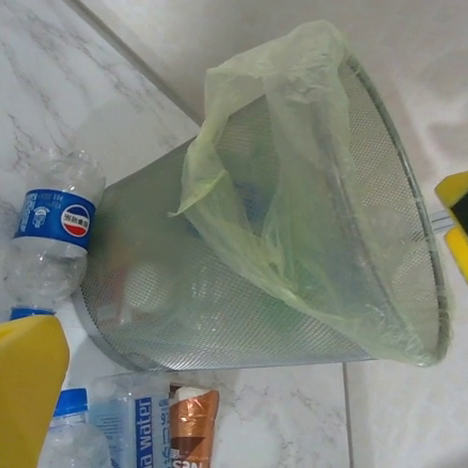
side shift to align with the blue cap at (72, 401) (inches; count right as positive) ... -5.9
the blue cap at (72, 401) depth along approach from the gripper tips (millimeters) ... 133
